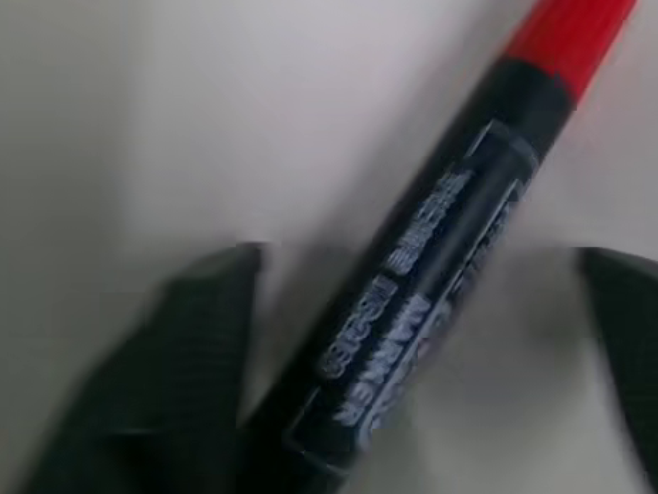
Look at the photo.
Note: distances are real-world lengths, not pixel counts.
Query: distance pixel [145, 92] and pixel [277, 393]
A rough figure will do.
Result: The distance is about 6 centimetres.
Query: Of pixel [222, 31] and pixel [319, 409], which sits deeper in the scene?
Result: pixel [222, 31]
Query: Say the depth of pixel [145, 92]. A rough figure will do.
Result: Roughly 11 centimetres.
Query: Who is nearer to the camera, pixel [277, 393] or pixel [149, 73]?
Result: The closer one is pixel [277, 393].
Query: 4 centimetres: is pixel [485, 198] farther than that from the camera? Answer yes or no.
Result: yes
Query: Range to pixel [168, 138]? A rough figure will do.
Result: I'd say 11 centimetres.
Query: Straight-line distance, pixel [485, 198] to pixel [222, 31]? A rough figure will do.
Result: It comes to 6 centimetres.
